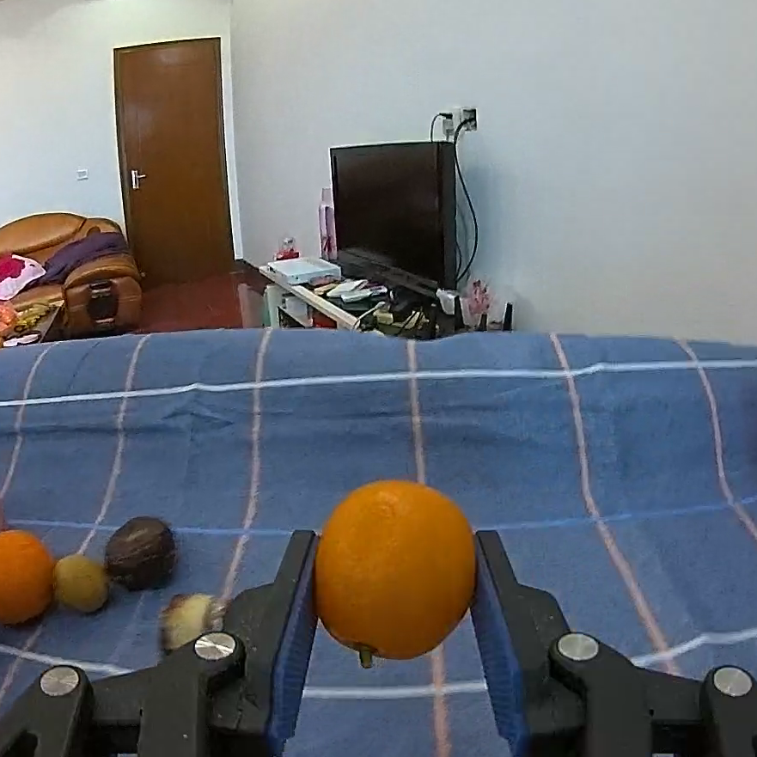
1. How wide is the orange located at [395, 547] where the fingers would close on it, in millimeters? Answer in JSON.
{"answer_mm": 32}
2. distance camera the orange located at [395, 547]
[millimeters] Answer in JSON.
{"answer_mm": 99}
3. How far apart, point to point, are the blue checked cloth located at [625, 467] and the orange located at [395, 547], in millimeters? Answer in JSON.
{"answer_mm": 216}
